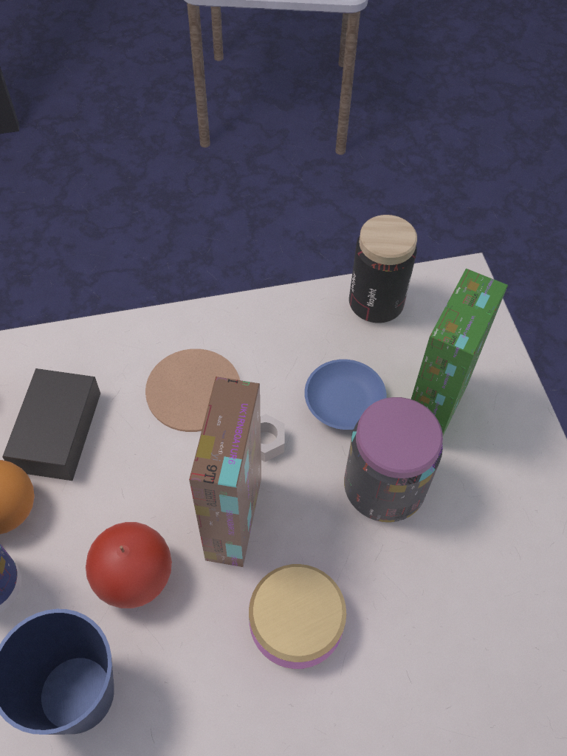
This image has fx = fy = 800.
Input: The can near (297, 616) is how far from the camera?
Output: 69.0 cm
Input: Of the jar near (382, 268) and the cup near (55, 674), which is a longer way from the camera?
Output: The jar
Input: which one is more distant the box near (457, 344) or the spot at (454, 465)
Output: The spot at (454, 465)
